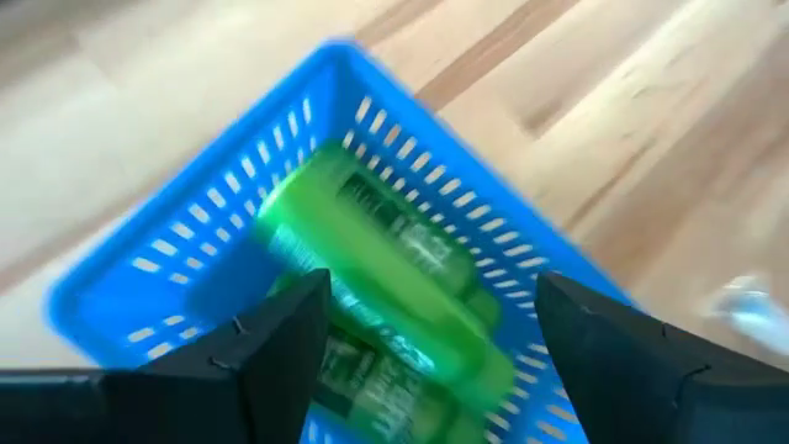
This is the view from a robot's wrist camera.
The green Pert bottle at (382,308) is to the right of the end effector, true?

no

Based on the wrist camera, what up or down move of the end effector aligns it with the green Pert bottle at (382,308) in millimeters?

down by 15 mm

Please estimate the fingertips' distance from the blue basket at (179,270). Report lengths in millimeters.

80 mm

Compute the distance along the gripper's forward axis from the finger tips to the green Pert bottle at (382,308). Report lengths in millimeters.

17 mm

